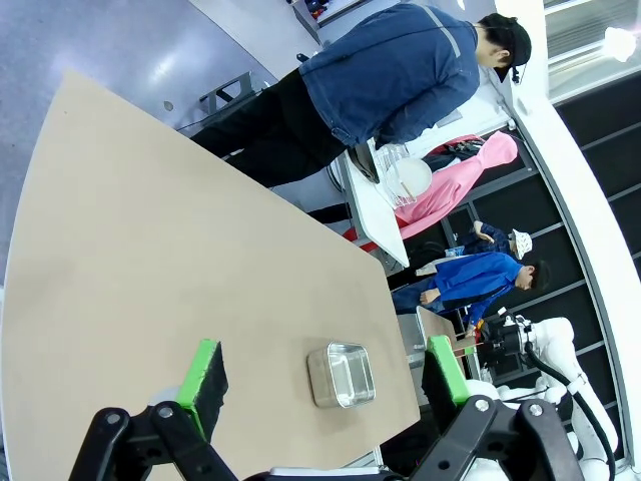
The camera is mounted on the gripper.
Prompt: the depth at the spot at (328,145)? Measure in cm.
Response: 115 centimetres

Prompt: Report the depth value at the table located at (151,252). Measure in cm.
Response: 44 centimetres

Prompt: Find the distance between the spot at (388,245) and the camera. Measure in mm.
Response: 1540 millimetres

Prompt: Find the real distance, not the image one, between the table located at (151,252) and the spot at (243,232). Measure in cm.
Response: 22 centimetres

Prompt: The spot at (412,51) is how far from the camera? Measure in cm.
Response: 93 centimetres

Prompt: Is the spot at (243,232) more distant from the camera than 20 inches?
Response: yes

